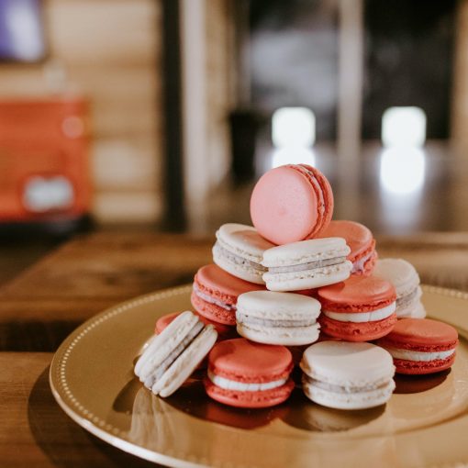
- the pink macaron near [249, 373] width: 40 mm
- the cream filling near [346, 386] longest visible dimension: 41 mm
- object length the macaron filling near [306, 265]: 41 mm
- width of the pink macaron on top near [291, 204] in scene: 43 mm
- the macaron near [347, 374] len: 46 mm
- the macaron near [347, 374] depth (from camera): 450 mm
